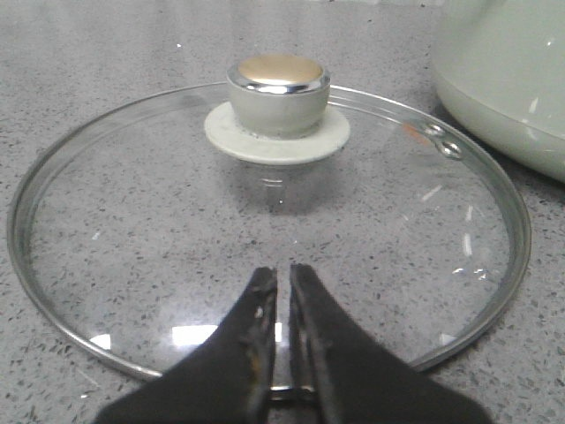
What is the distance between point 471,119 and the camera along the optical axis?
0.820 ft

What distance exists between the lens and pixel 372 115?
0.980 feet

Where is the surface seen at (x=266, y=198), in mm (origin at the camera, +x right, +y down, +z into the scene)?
(-9, 2, 220)

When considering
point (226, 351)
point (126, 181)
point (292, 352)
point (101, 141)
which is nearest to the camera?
point (226, 351)

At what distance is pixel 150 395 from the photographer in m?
0.057

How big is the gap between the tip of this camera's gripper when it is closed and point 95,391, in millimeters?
69

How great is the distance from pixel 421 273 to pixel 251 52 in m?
0.290

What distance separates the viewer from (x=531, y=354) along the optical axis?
0.499 feet

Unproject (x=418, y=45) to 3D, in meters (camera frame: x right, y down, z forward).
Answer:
(0.134, -0.147, 0.433)

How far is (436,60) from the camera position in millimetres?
278

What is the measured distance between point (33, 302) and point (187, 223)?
0.221ft

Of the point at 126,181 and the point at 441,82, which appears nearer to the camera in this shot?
the point at 126,181

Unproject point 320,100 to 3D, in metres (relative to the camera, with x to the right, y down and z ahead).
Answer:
(0.016, -0.041, 0.188)

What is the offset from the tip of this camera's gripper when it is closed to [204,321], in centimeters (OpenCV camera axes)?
(-2.8, 1.3, 4.3)

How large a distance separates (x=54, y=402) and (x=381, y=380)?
118 mm

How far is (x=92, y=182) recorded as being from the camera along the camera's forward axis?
0.227 metres

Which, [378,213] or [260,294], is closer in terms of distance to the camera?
[260,294]

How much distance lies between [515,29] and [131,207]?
200mm

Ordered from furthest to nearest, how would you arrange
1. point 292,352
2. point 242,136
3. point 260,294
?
point 242,136
point 292,352
point 260,294

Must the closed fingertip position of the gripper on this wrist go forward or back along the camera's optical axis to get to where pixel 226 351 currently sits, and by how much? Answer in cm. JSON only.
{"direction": "back", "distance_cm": 4.5}

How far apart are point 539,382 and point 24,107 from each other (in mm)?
325

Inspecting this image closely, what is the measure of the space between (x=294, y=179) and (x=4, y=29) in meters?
0.381

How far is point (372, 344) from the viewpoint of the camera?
75mm

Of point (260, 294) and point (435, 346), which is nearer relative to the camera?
point (260, 294)

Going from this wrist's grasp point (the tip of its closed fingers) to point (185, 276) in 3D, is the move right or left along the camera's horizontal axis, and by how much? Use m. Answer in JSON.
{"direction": "left", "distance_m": 0.039}

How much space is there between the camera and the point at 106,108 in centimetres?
30.0

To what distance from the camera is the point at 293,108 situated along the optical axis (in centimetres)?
18.3
